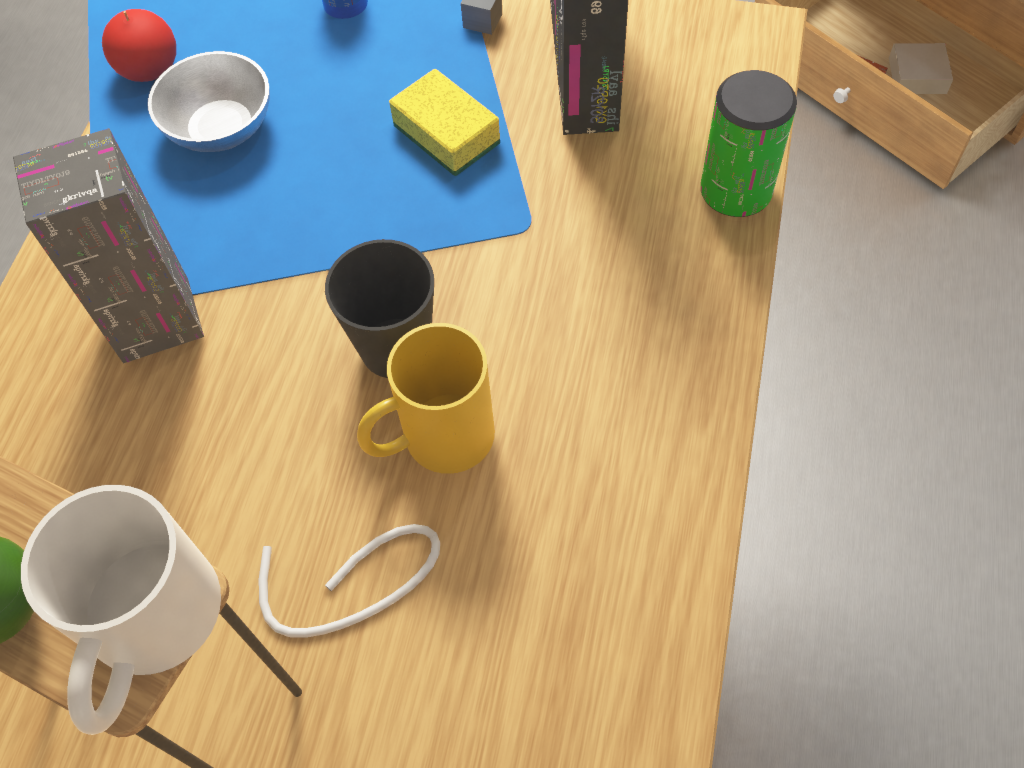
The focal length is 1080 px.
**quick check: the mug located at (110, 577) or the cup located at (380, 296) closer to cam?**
That's the mug.

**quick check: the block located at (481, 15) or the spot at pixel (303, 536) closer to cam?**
That's the spot at pixel (303, 536).

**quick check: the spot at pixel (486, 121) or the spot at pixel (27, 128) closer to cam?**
That's the spot at pixel (486, 121).

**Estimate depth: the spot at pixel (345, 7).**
About 1108 millimetres.

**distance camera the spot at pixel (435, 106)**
1009 millimetres, roughly.

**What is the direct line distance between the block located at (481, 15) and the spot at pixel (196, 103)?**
About 295 millimetres apart.

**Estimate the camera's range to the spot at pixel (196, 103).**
I'd say 1059 millimetres.

